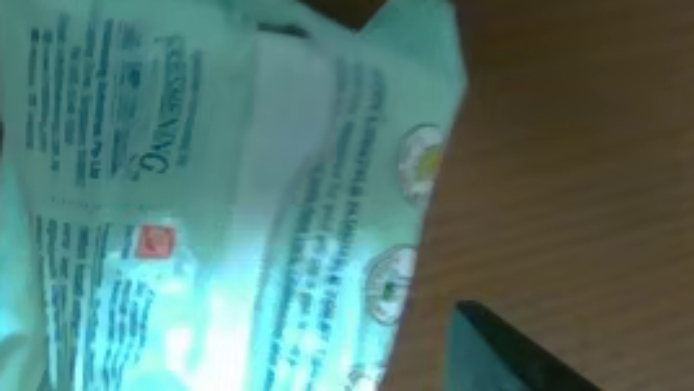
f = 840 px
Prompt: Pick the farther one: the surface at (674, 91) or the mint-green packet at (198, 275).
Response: the surface at (674, 91)

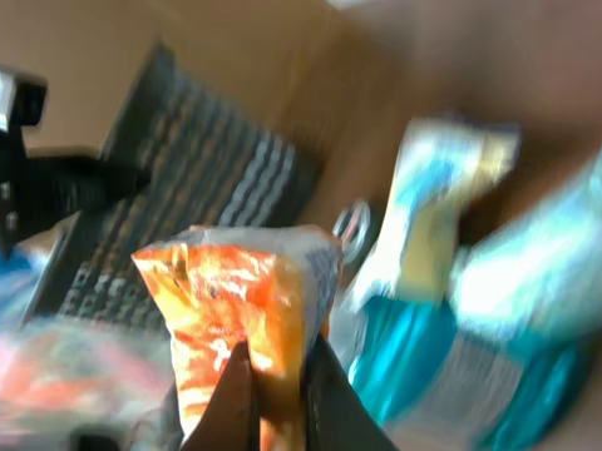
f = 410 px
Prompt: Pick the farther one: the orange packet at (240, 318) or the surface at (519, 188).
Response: the surface at (519, 188)

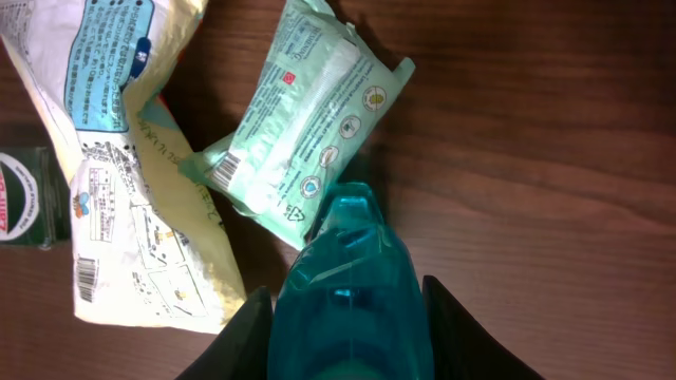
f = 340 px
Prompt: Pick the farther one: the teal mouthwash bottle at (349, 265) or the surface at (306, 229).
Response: the surface at (306, 229)

